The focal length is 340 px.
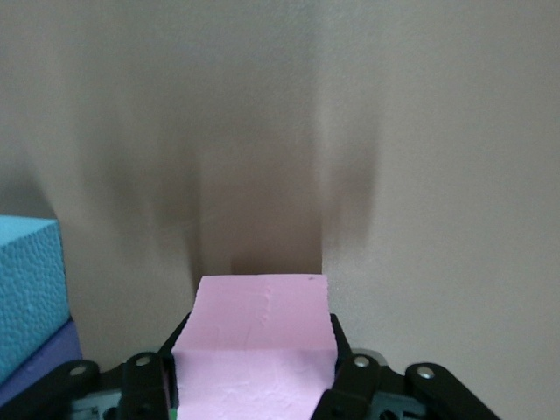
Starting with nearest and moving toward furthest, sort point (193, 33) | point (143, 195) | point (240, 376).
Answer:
1. point (240, 376)
2. point (193, 33)
3. point (143, 195)

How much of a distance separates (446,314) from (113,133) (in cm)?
19.9

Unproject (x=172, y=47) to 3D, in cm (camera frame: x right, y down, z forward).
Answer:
(-4.9, -7.4, 15.1)

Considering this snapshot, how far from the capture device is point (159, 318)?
0.188 metres

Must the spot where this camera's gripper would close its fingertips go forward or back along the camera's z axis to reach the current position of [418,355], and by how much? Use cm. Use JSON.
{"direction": "forward", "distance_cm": 3.2}

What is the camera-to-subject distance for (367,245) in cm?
17.7

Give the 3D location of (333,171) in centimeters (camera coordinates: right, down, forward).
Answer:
(2.5, -2.0, 16.6)

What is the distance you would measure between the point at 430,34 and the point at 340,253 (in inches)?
4.35

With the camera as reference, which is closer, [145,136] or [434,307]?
[145,136]

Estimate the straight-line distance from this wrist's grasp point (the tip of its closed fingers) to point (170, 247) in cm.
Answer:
6.7

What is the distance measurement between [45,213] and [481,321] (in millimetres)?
242

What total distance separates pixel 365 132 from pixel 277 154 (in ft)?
0.141

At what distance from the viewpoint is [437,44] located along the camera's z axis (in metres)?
0.151

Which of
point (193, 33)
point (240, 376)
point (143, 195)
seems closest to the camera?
point (240, 376)

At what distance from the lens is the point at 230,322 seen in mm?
133

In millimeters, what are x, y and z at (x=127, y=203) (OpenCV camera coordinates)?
(-78, -5, 170)

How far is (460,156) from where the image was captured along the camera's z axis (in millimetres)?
165

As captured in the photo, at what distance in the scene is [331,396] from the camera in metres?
0.089

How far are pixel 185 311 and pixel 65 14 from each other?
0.153m

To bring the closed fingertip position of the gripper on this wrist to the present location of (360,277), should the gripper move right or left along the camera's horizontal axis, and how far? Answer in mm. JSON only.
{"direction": "right", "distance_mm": 52}

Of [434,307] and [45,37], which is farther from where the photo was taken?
[434,307]

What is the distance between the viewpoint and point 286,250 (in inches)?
6.99

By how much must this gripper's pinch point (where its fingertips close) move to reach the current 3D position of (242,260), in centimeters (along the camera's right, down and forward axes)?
(-1.1, -3.8, 1.5)

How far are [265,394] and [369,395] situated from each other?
46mm

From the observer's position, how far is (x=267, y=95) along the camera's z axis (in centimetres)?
15.7

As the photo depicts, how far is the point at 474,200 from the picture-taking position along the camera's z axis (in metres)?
0.171

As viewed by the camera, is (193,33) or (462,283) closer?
(193,33)
